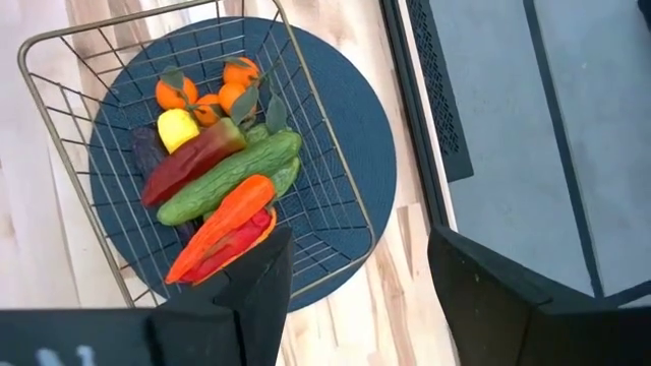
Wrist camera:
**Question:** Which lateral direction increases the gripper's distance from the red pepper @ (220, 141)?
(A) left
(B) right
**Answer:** B

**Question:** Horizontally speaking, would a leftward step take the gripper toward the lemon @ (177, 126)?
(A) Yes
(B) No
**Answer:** A

